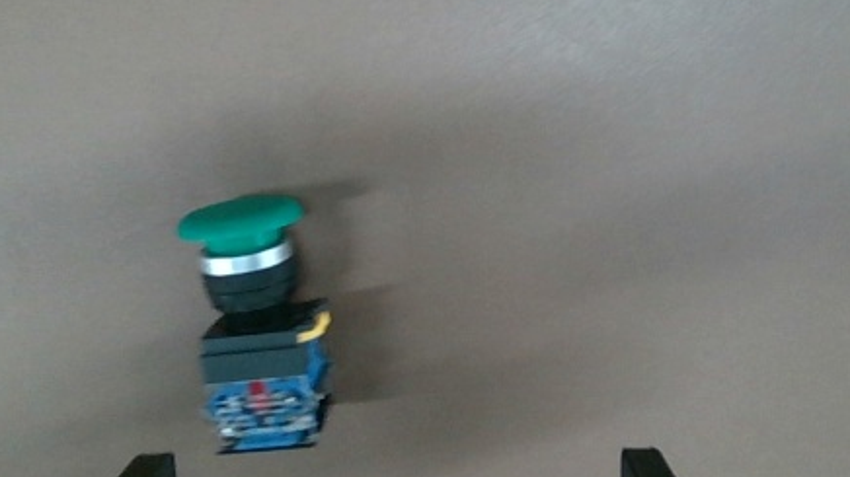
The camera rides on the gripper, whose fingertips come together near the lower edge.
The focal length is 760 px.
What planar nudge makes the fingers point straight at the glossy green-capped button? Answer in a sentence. The move is 5 cm left and 4 cm up.
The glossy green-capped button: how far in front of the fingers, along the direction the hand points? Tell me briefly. 7 cm along the approach axis.
